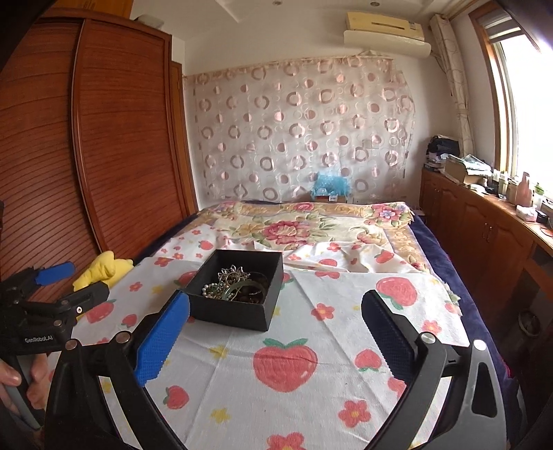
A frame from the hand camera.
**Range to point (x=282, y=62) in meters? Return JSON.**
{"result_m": 1.58}

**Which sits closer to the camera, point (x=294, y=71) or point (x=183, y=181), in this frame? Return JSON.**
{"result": "point (x=183, y=181)"}

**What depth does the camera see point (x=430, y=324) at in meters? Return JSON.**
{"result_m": 0.23}

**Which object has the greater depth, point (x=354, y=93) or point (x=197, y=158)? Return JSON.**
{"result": "point (x=197, y=158)"}

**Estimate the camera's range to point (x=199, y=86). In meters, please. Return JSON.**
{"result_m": 1.81}

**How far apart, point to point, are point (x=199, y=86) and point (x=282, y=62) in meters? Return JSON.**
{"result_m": 0.92}

